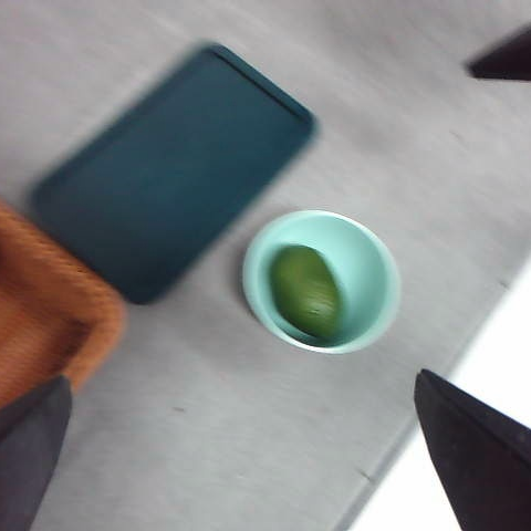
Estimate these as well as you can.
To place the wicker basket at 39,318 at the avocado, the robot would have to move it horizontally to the right in the image.
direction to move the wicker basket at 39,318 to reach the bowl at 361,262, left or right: right
